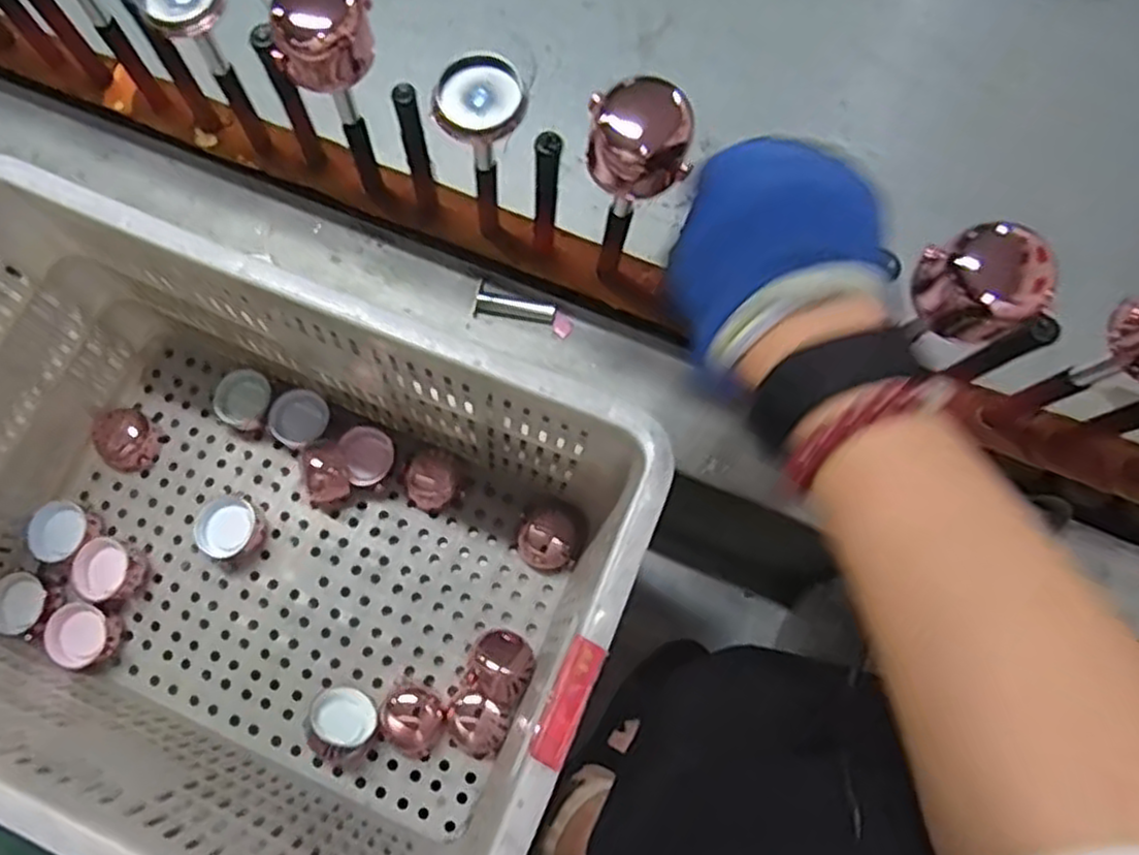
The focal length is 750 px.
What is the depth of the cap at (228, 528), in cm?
72.6
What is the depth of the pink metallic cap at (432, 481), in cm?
75.1
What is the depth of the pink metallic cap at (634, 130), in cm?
44.1
